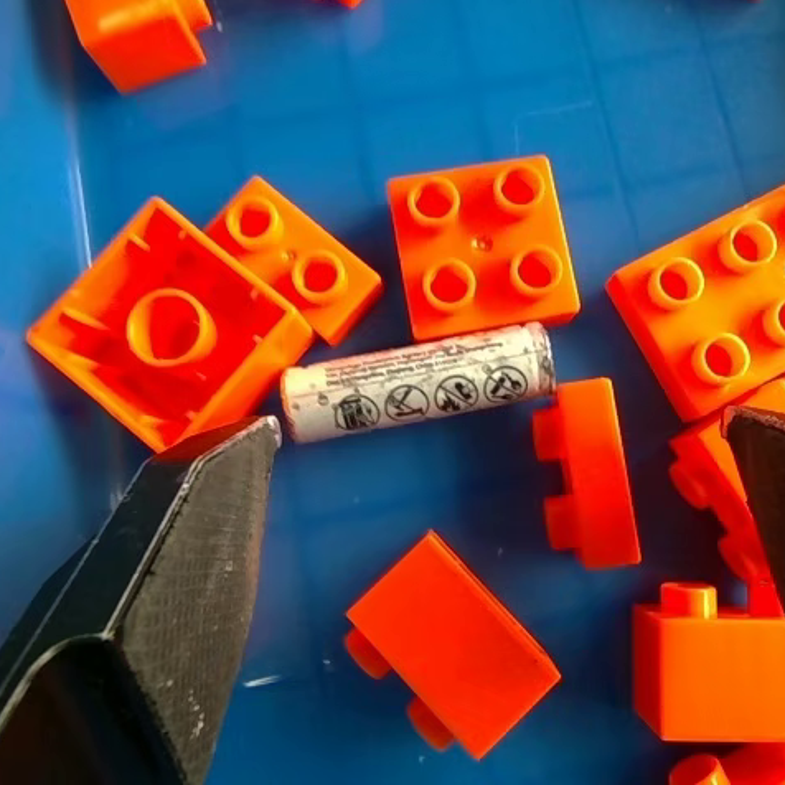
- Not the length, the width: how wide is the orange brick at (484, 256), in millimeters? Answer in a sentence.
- The true width of the orange brick at (484, 256) is 29 mm.
